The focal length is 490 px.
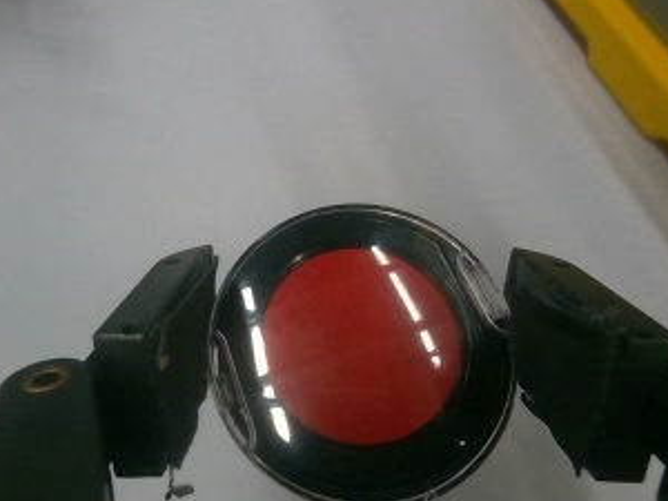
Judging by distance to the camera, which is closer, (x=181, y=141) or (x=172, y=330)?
(x=172, y=330)

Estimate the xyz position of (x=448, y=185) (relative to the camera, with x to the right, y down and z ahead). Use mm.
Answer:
(50, -28, 216)

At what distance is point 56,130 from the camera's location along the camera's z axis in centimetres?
21.0

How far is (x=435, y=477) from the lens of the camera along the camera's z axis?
0.073 metres

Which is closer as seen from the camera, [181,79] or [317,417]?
[317,417]

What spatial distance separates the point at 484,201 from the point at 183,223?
5.05 inches

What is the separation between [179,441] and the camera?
0.071 meters

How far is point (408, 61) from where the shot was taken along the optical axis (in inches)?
9.72

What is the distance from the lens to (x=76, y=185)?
0.653 feet

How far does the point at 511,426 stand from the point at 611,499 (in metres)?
0.039

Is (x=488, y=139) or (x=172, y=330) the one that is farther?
(x=488, y=139)

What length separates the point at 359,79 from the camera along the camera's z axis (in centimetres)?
23.9

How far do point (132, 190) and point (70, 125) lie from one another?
47 millimetres

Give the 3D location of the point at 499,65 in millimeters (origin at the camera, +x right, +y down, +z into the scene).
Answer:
(84, -94, 251)

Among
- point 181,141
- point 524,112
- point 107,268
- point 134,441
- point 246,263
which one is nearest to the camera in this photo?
point 134,441

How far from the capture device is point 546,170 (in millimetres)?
225

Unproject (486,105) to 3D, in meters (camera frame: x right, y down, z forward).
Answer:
(0.073, -0.070, 0.239)

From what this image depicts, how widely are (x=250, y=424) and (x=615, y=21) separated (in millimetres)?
258

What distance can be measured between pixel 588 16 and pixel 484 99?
0.227 feet

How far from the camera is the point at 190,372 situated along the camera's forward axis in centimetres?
7.5

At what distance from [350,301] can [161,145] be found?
159 mm

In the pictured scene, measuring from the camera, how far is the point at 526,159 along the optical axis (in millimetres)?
227

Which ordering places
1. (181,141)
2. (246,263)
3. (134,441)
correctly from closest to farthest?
(134,441), (246,263), (181,141)
